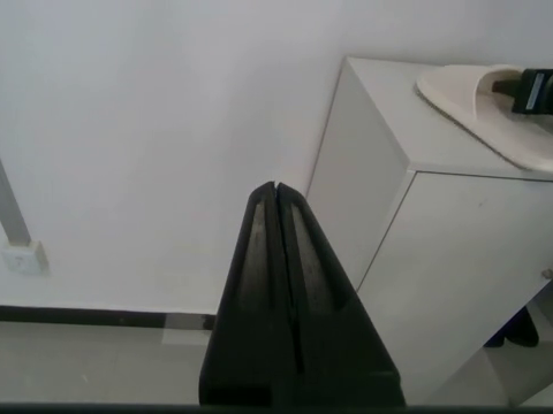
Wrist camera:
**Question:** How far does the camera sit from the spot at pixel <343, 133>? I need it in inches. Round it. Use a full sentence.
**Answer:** From the lens, the spot at pixel <343, 133> is about 22in away.

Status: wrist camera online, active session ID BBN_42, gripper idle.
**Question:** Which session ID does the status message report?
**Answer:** BBN_42

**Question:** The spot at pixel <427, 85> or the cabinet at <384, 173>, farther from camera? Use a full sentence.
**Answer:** Comparing the cabinet at <384, 173> and the spot at pixel <427, 85>, the more distant object is the spot at pixel <427, 85>.

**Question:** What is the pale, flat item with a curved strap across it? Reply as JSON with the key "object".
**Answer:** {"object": "slipper"}

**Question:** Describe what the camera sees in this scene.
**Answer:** A dark gripper points forward in the middle of the view, towards a plain pale wall and a light grey floor with a dark strip along the wall's base. On the right is a white cabinet with a pale slipper and a black item on top. A small white socket with a strip running up from it is on the wall at the left.

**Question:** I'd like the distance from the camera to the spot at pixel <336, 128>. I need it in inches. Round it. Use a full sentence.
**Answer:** The range from the camera to the spot at pixel <336, 128> is 23in.

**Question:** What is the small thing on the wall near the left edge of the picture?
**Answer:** It is a white wall socket.

